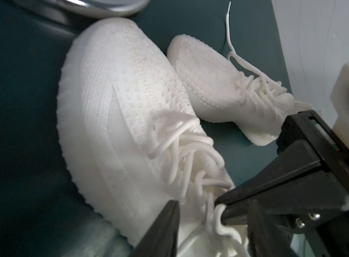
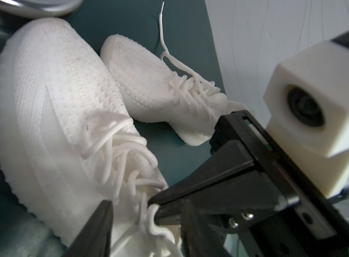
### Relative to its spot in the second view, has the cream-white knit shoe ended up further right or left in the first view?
Right.

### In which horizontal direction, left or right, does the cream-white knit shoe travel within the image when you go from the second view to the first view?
Right.

